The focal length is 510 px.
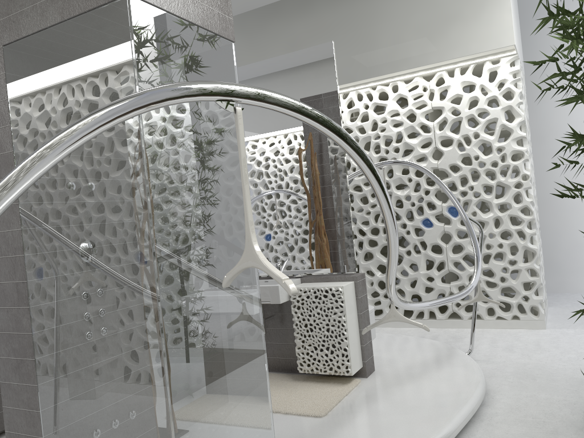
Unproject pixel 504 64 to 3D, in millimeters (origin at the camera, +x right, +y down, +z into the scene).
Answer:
(2415, -1760, 5750)

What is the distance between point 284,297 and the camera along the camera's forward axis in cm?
415

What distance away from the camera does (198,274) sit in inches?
94.3

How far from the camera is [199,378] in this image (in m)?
2.34

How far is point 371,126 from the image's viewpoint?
6.55 m

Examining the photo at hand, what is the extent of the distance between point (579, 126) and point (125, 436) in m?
7.48

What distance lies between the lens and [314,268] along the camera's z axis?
4.50 m

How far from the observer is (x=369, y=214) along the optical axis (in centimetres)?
663

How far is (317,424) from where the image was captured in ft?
11.0

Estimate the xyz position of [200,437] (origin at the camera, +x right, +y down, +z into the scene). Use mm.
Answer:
(-417, 996, 2303)

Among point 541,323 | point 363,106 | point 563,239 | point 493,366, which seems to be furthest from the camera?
point 563,239

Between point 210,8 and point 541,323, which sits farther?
point 541,323

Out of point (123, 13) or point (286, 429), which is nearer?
point (123, 13)

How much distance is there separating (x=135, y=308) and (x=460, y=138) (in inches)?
191

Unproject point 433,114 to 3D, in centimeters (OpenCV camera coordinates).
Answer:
(186, -136, 663)

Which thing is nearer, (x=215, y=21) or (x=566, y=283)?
(x=215, y=21)

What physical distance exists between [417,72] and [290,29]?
1.73m

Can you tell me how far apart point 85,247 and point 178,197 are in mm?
502

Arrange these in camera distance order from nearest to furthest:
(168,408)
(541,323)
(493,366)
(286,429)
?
1. (168,408)
2. (286,429)
3. (493,366)
4. (541,323)

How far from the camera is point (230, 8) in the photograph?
2847 mm

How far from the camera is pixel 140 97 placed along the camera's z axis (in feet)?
4.52

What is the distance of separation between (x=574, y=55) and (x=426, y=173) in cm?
388

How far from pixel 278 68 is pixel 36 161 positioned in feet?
11.6
